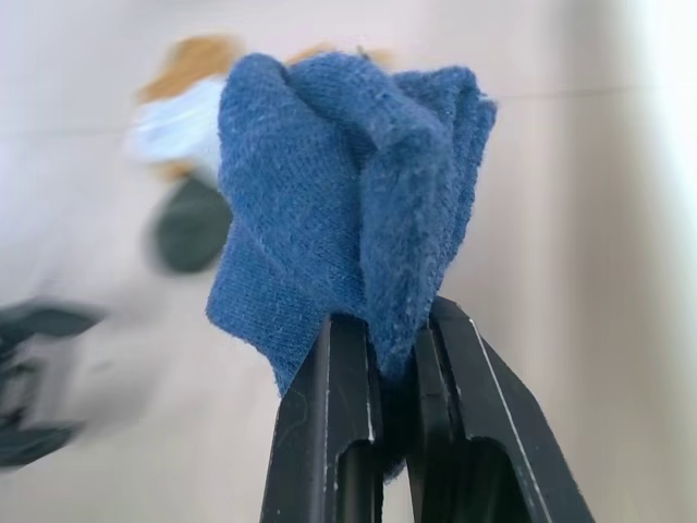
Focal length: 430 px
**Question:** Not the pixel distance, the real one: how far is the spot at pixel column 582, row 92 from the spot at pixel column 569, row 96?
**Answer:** 0.008 m

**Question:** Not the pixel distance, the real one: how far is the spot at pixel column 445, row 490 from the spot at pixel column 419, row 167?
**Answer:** 0.048 m

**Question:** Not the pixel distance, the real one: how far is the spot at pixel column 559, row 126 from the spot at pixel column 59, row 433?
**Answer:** 0.333 m

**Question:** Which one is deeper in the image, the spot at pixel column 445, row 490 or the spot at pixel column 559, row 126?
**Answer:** The spot at pixel column 559, row 126

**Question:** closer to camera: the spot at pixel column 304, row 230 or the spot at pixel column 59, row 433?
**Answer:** The spot at pixel column 304, row 230

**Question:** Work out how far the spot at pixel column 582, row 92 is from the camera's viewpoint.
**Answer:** 0.271 m

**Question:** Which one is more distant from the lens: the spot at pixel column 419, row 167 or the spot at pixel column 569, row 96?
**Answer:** The spot at pixel column 569, row 96

